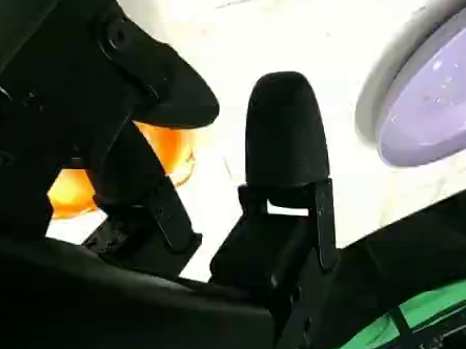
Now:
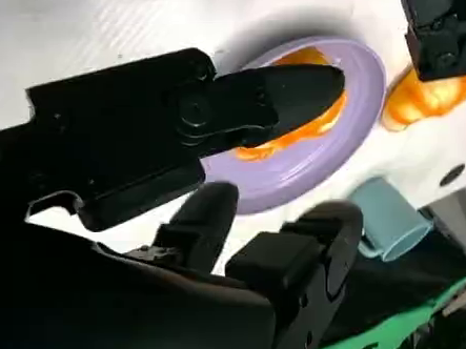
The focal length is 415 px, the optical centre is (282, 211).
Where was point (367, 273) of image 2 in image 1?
out of view
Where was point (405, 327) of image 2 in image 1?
out of view
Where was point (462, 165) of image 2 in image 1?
out of view
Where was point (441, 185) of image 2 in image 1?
out of view
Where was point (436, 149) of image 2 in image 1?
out of view
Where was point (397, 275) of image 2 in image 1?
out of view
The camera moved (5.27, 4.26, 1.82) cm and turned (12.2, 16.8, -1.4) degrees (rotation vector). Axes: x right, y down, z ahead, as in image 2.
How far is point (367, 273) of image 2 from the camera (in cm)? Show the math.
In image 1: out of view, so can't triangulate
Estimated depth ≈ 99.9 cm
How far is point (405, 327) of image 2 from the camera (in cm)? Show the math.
In image 1: out of view, so can't triangulate
Estimated depth ≈ 114.6 cm
